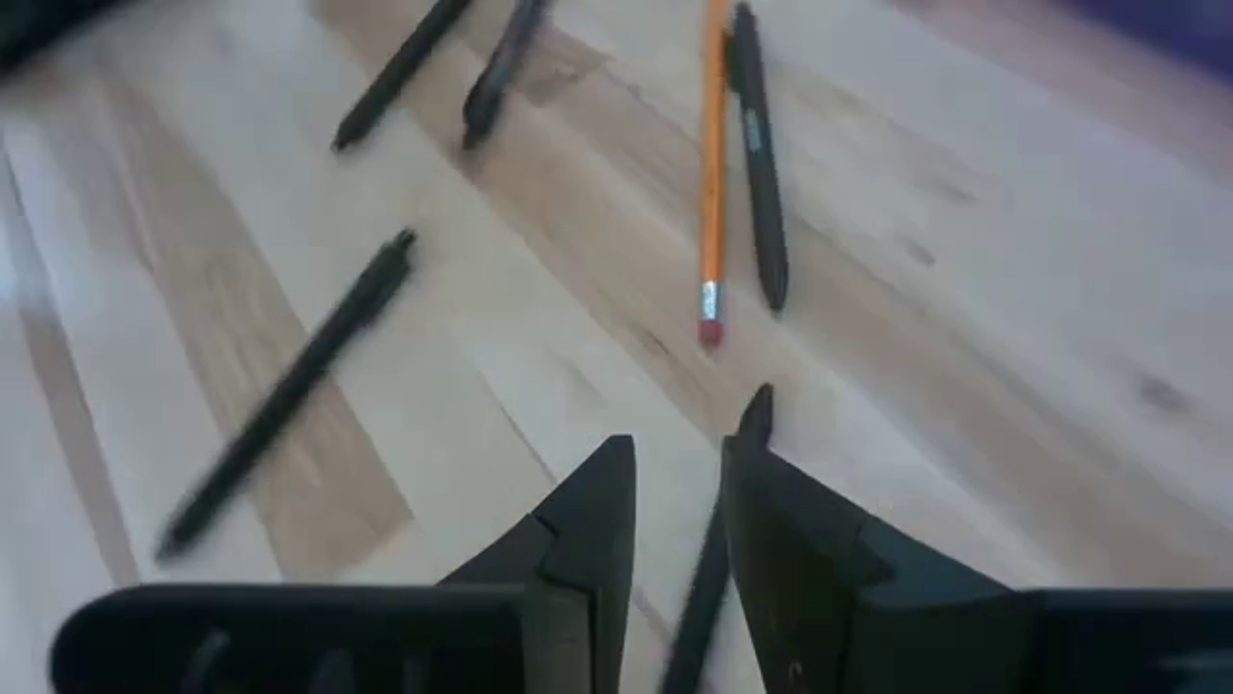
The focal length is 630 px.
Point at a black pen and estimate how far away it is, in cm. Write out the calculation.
Pixel: (388, 270)
Edge pixels: (164, 559), (415, 236)
Apparent size = √((415 - 164)² + (559 - 236)²) = 409 px
True size ≈ 14.3 cm
Depth = focal length × true size / apparent size = 630 × 14.3 / 409 = 22.0 cm
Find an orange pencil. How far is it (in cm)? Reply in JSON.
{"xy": [708, 218], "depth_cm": 22.4}
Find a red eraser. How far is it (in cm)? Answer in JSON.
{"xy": [708, 328], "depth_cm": 20.6}
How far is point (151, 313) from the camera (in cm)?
26.8
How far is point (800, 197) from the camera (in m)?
0.223
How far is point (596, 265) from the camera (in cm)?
23.0
